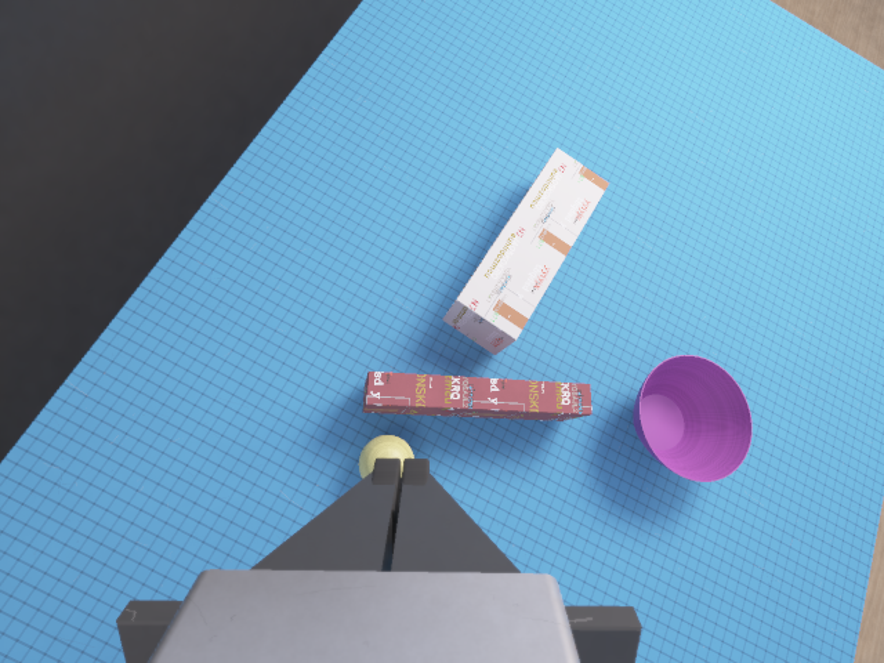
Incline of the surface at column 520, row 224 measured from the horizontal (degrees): 0
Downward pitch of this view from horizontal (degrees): 71
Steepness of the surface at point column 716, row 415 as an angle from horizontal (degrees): 62
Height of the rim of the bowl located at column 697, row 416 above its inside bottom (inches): 3
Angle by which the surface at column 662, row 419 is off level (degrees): 0
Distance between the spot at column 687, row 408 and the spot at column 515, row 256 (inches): 11
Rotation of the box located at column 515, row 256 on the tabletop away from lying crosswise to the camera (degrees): 58
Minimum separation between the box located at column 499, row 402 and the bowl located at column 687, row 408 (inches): 2
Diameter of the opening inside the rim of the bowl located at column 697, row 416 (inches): 5
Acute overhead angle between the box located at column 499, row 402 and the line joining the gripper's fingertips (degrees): 0
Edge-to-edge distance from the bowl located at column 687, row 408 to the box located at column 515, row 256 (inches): 6
